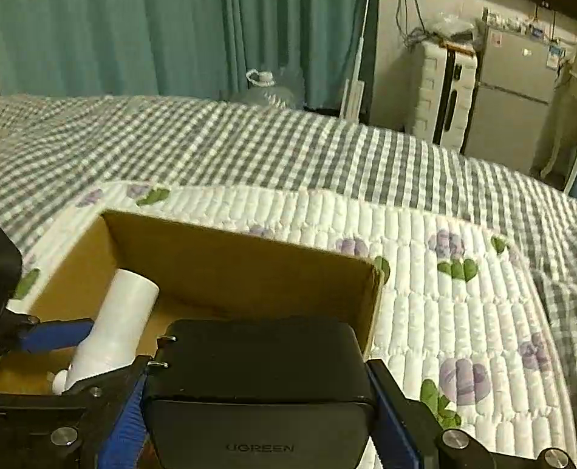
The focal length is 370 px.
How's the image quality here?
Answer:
Evenly lit, but a bit soft.
how far away is pixel x=241, y=51 from pixel x=277, y=411
Give it in centimeters. Roughly is fine.
Answer:
240 centimetres
Tell me the distance from the viewpoint to the black charger at x=255, y=391. Give it in centimeters. Roughly is fine.
Answer:
9 centimetres
Depth estimate for pixel x=172, y=276, please. Give it in centimeters. Roughly is fine.
Answer:
31 centimetres
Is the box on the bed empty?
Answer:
No, there's a white cylindrical item inside it.
Is pixel x=407, y=364 more than 47 centimetres from where the picture was taken? Yes or no?
Answer:
no
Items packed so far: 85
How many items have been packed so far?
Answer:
85 items have been packed so far.
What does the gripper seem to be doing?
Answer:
It seems to be putting a black UGREEN item into an open box or taking it out.
